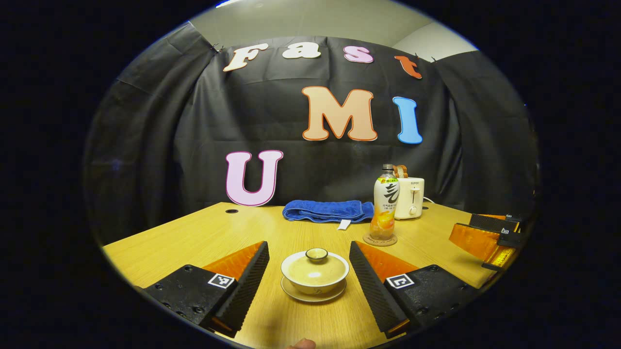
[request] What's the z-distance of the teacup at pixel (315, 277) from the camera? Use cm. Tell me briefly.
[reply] The teacup at pixel (315, 277) sits 14 cm from the camera.
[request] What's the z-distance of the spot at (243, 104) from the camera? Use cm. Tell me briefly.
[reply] The spot at (243, 104) sits 68 cm from the camera.
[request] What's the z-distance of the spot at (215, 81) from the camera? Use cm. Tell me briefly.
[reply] The spot at (215, 81) sits 65 cm from the camera.
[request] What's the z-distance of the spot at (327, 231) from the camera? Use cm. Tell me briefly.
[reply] The spot at (327, 231) sits 41 cm from the camera.
